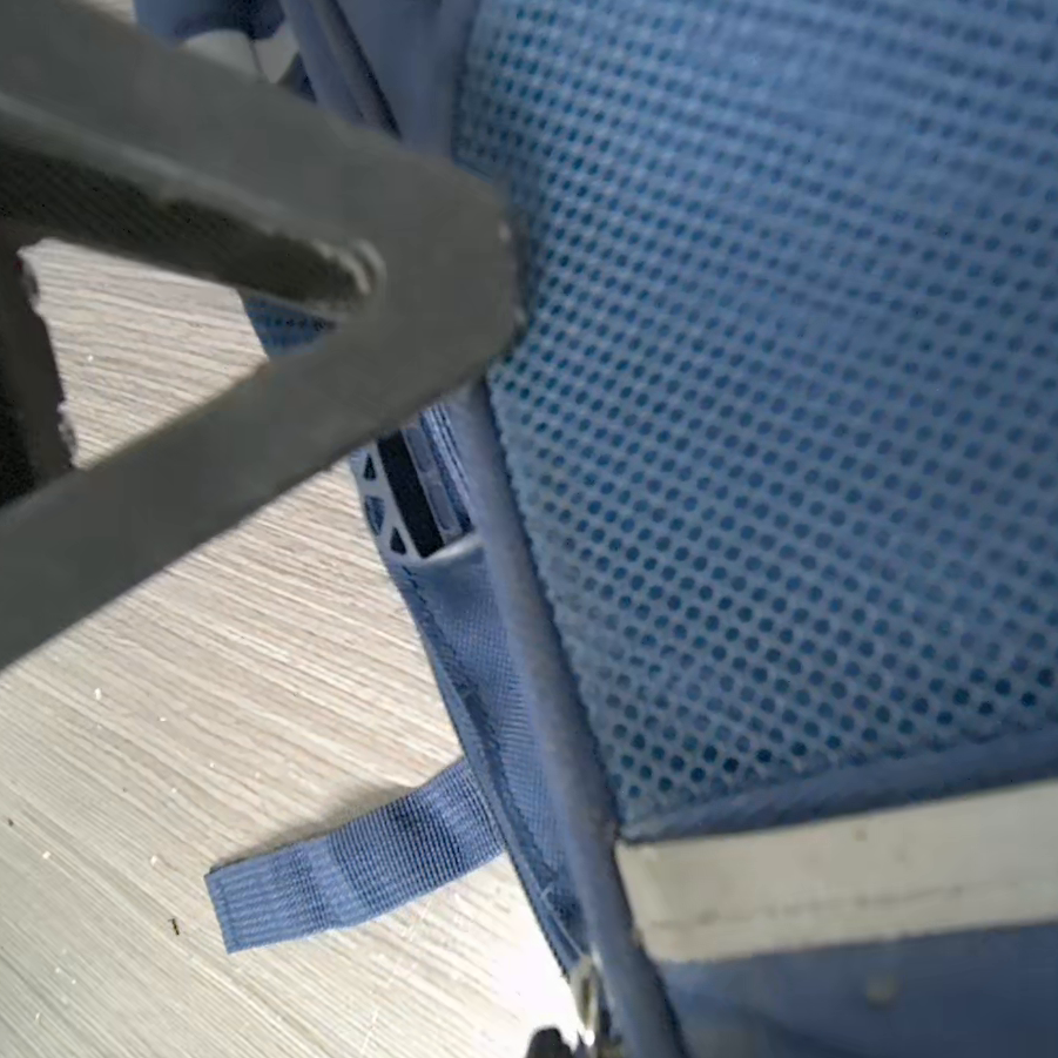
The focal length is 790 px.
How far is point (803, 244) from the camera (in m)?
0.062
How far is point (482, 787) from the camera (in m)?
0.181
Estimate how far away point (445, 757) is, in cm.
20.6
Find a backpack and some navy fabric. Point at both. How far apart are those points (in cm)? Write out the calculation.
Backpack: pixel (959, 405), depth ~ 5.9 cm
Navy fabric: pixel (325, 884), depth ~ 22.8 cm
Difference across the image ~ 13.9 cm
Depth difference = 22.8 - 5.9 = 16.9 cm
Straight-line distance = sqrt(difference across the image**2 + depth difference**2) = sqrt(13.9**2 + 16.9**2) = 21.9 cm
